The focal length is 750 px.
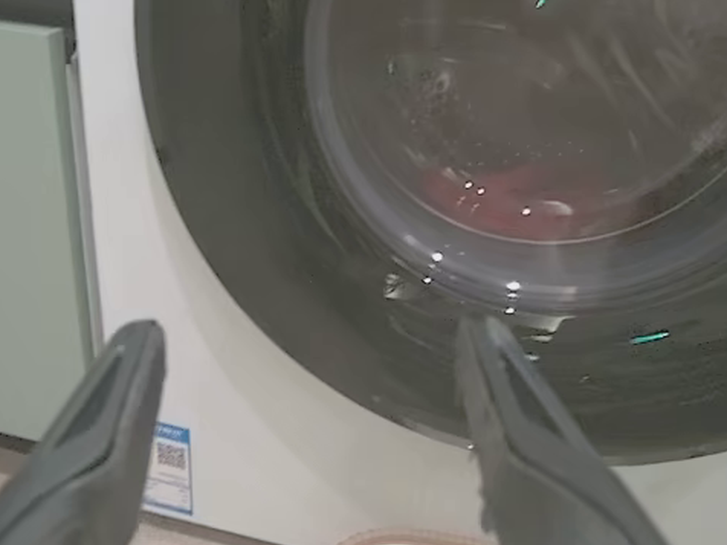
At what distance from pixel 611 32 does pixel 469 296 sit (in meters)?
0.186

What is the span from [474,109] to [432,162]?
0.045 m

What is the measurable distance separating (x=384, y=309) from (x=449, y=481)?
17.7 cm

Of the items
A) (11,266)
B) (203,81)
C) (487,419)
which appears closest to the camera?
(487,419)

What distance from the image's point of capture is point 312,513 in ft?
2.142

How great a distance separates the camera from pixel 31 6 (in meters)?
0.472

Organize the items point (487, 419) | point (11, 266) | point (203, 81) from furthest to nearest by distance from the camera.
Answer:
point (11, 266) > point (203, 81) > point (487, 419)

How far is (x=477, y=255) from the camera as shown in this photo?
1.685 feet

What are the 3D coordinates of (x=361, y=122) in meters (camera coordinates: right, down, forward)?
(-0.002, -0.098, 0.482)

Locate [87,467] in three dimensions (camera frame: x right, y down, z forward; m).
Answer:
(-0.030, 0.021, 0.081)

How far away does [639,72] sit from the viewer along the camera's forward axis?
1.416 feet

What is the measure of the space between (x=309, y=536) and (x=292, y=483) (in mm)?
66

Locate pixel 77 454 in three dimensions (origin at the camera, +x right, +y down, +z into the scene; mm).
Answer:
(-32, 20, 83)

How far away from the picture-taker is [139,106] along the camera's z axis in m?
0.481

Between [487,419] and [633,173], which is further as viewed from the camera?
[633,173]

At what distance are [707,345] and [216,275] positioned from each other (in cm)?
30.7

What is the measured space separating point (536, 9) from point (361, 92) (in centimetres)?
11.5

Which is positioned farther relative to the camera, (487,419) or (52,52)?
(52,52)

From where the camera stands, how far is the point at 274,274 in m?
0.495

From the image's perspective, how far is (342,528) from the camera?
25.78 inches

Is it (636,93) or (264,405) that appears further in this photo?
(264,405)

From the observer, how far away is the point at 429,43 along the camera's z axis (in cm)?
45.0

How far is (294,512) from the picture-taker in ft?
2.158
